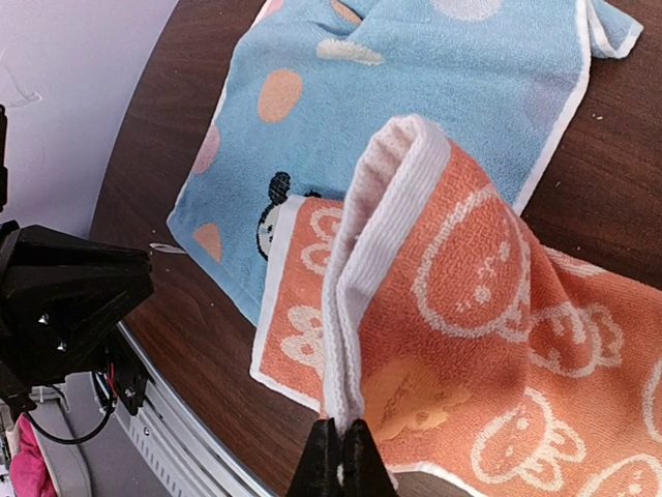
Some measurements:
how about the spot at column 286, row 399, is it farther than 0.1 m from the camera
yes
Need to know if the spot at column 207, row 84 is further from the camera than the spot at column 598, row 199.
yes
Does the spot at column 402, row 470 fall at a range of less than 0.11 m from the camera?
no
